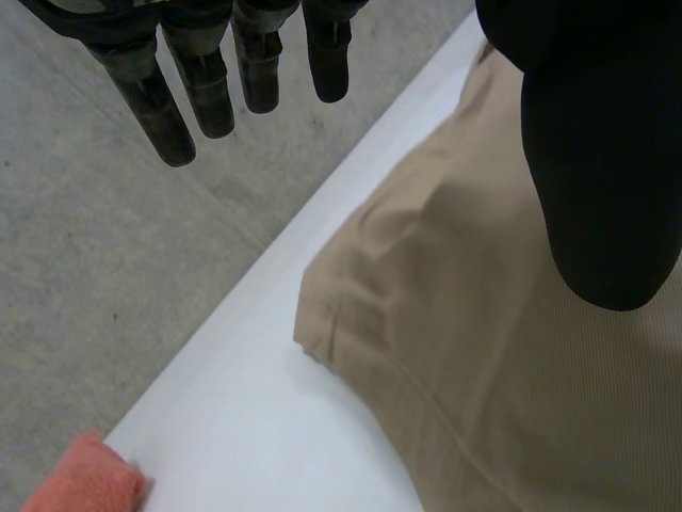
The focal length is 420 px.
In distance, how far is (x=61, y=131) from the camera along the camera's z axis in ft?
1.755

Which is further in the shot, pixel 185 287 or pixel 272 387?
pixel 185 287

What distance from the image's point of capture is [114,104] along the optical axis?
1.838 ft

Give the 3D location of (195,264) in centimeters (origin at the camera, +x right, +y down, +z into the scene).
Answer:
(-21.6, 0.6, 61.6)

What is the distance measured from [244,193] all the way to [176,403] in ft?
1.061

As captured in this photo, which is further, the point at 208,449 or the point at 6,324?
the point at 6,324

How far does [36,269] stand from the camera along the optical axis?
20.88 inches

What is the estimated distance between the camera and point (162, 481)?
1.099 feet

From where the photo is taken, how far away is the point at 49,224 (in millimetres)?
534

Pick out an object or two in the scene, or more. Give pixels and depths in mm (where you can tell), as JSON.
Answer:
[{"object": "shorts", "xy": [480, 353]}, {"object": "towel", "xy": [80, 481], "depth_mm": 310}]

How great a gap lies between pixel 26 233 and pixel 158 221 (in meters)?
0.156

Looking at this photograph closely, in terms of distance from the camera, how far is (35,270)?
1.738 feet

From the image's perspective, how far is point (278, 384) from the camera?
310 mm

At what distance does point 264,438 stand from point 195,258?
1.312 ft

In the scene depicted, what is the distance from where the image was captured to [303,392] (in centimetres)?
27.9

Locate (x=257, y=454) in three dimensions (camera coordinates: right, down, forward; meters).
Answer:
(-0.054, 0.125, 0.265)

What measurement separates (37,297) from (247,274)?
10.58 inches

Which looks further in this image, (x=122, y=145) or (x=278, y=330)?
(x=122, y=145)
